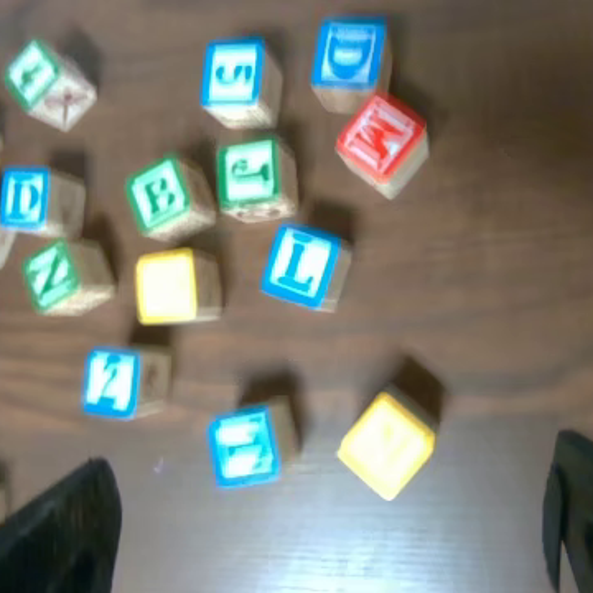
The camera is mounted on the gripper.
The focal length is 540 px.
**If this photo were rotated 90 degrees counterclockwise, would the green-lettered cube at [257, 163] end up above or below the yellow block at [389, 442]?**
Below.

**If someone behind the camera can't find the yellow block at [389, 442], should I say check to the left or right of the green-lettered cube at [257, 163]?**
Right.

